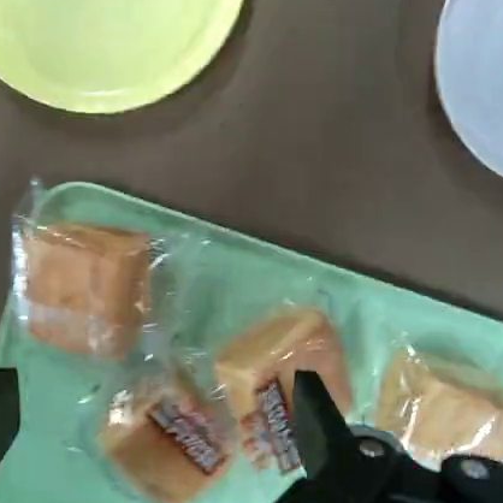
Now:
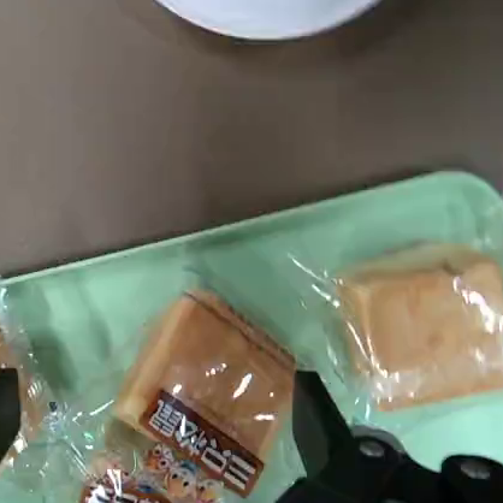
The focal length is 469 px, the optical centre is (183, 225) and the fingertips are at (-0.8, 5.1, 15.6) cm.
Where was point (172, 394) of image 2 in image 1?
[279, 378]
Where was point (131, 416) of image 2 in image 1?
[247, 383]
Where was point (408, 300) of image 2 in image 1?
[458, 407]
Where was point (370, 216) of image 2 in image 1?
[447, 323]
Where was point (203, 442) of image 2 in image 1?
[283, 426]
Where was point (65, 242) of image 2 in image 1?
[237, 210]
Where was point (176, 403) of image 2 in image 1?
[279, 388]
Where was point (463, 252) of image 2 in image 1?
[501, 390]
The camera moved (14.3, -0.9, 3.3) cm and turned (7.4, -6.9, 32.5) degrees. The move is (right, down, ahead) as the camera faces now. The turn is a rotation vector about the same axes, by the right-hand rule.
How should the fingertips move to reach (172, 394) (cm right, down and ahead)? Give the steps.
In image 1: (279, 378)
Lens distortion: small
With the camera's turn undone = (279, 378) rotated by (-7.4, 6.9, -32.5) degrees = (434, 353)
Shift in x = 434 - 172 = 262 px
Pixels from centre = 434 - 183 = 251 px
Depth = (focal length * move right - pixels from centre * move ahead) / shift = (469 * 14.3 - 251 * 3.3) / 262 = (6706.7 - 828.3) / 262 = 5878.4 / 262 = 22.4 cm
Right of the camera = (x - centre x) * depth / focal length = (172 - 183) * 22.4 / 469 = -0.5 cm
Down from the camera = (y - centre y) * depth / focal length = (394 - 225) * 22.4 / 469 = 8.1 cm
Offset = (right, down, depth) - fingertips = (-0.5, 8.1, 22.4) - (-0.8, 5.1, 15.6) = (0.3, 3.0, 6.8) cm
Would closing now pinch that exact spot? no
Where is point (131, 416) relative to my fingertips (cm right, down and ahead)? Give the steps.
In image 1: (247, 383)
Lens distortion: small
With the camera's turn undone = (247, 383) rotated by (-7.4, 6.9, -32.5) degrees = (407, 376)
Shift in x = 407 - 131 = 276 px
Pixels from centre = 407 - 183 = 224 px
Depth = (focal length * move right - pixels from centre * move ahead) / shift = (469 * 14.3 - 224 * 3.3) / 276 = (6706.7 - 739.2) / 276 = 5967.5 / 276 = 21.6 cm
Right of the camera = (x - centre x) * depth / focal length = (131 - 183) * 21.6 / 469 = -2.4 cm
Down from the camera = (y - centre y) * depth / focal length = (416 - 225) * 21.6 / 469 = 8.8 cm
Offset = (right, down, depth) - fingertips = (-2.4, 8.8, 21.6) - (-0.8, 5.1, 15.6) = (-1.6, 3.7, 6.0) cm
Would closing now pinch that exact spot? no
